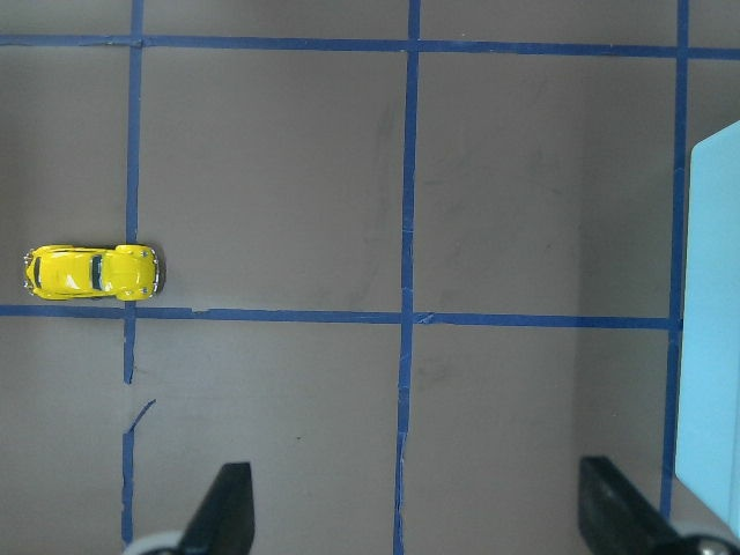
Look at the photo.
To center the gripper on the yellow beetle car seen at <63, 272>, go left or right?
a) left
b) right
a
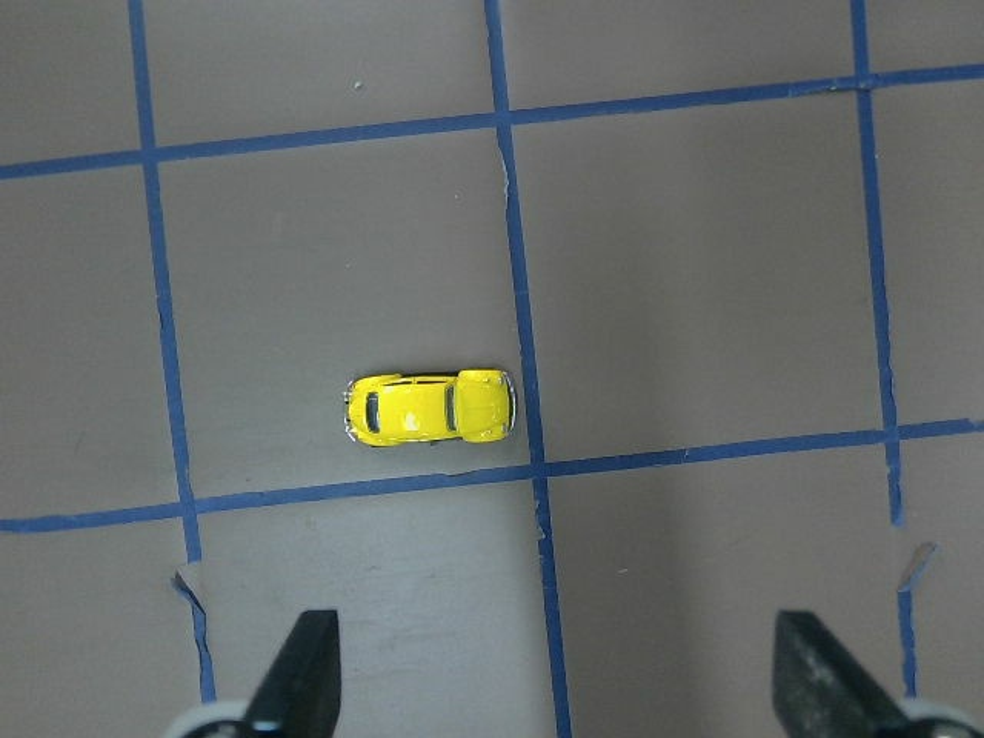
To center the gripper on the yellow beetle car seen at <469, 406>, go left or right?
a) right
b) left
b
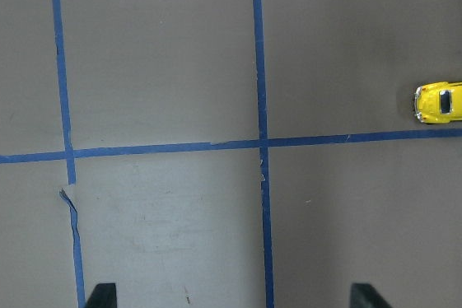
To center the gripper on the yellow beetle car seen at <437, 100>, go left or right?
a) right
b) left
a
